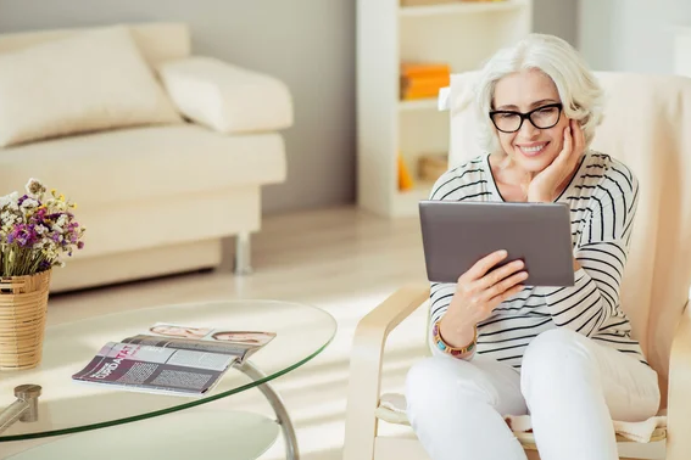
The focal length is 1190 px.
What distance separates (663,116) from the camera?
239 cm

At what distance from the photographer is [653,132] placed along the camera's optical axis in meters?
2.40

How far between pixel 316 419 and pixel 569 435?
3.93ft

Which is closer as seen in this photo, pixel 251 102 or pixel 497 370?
pixel 497 370

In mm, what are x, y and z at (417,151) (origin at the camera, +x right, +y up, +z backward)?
(323, 354, -5335)

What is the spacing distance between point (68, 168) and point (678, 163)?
2.03m

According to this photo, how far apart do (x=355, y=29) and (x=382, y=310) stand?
3.15 m

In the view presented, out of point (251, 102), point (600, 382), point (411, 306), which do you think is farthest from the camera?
point (251, 102)

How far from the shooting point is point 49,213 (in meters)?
2.13

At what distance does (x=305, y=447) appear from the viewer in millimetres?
2756

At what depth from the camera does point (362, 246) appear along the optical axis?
4.51 metres

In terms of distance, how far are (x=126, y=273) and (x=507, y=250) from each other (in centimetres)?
232

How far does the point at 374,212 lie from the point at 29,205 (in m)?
3.01

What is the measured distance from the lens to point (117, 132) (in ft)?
13.5

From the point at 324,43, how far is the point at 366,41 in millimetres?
209

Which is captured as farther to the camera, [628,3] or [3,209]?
[628,3]

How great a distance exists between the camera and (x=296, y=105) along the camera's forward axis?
200 inches

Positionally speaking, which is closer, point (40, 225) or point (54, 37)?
point (40, 225)

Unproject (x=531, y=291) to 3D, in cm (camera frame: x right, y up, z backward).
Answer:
(33, -11, -209)

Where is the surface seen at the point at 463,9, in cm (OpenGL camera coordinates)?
(50, 93, -499)

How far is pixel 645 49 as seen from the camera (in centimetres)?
526

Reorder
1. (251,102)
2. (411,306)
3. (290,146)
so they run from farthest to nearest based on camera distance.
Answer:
(290,146) → (251,102) → (411,306)

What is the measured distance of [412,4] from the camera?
506 centimetres
